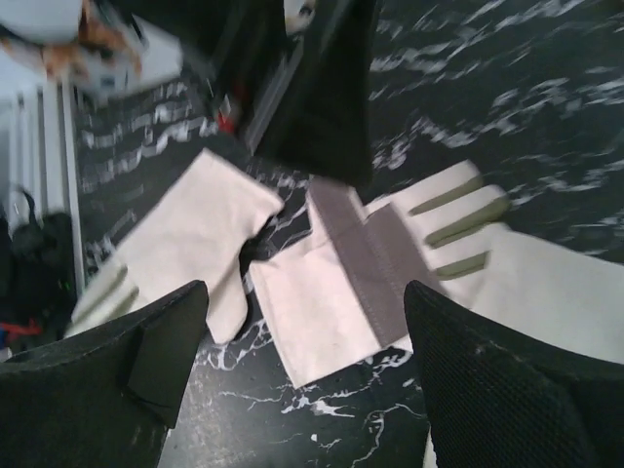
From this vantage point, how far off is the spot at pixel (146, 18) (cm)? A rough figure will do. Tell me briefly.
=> The camera is separated from the spot at pixel (146, 18) by 16 cm.
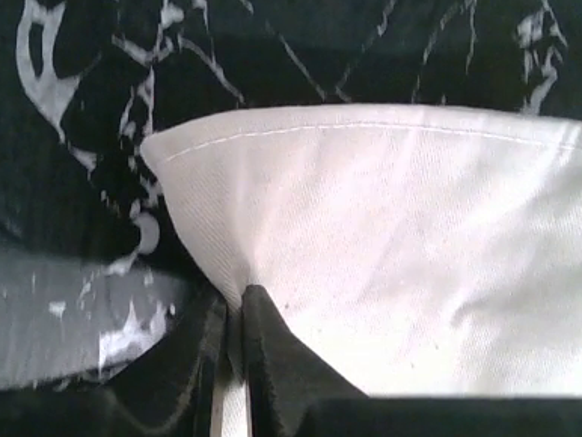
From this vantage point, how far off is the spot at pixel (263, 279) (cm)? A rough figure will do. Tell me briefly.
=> The camera is separated from the spot at pixel (263, 279) by 15 cm.
